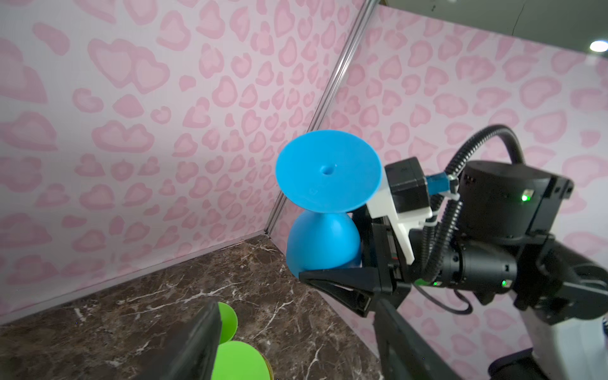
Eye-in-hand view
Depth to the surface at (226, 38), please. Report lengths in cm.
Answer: 47.7 cm
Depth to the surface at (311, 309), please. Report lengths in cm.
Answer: 75.3 cm
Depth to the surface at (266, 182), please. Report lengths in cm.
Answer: 86.1 cm
